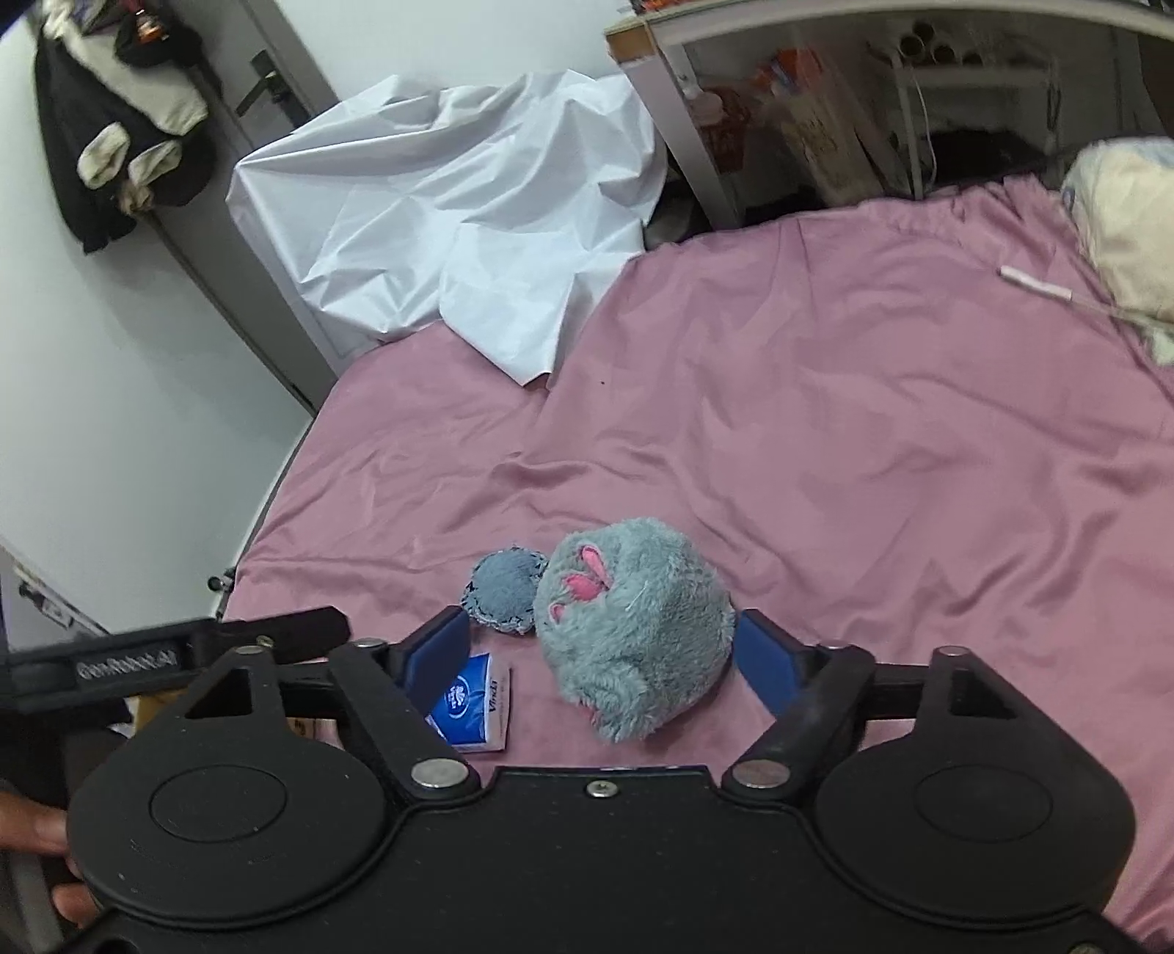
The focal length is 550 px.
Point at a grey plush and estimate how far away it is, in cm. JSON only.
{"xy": [637, 650], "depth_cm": 20.4}
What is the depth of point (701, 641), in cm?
21.7
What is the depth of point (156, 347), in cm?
109.2
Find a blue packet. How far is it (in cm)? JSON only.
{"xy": [470, 713], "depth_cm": 26.1}
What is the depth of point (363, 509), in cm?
45.8
